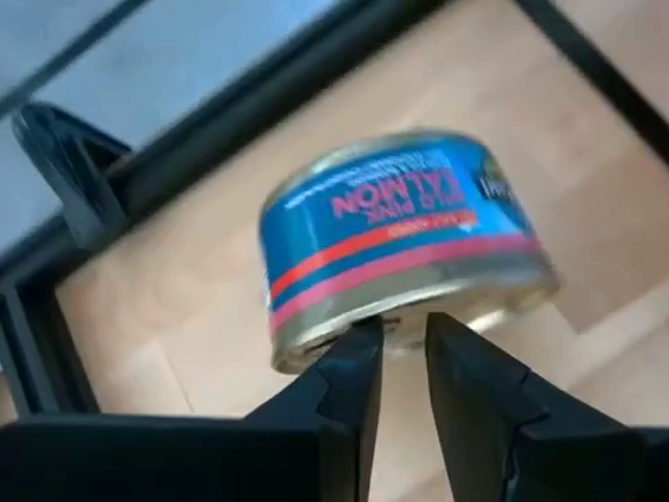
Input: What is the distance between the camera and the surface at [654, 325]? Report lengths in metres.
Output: 0.147 m.
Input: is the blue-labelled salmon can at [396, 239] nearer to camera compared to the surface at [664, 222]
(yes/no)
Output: Yes.
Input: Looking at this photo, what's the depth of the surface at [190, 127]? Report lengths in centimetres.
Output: 20.9 cm.
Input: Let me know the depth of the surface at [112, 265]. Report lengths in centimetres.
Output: 21.7 cm.
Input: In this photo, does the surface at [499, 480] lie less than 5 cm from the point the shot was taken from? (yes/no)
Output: No.
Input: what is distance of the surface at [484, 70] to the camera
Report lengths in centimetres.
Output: 18.2 cm.
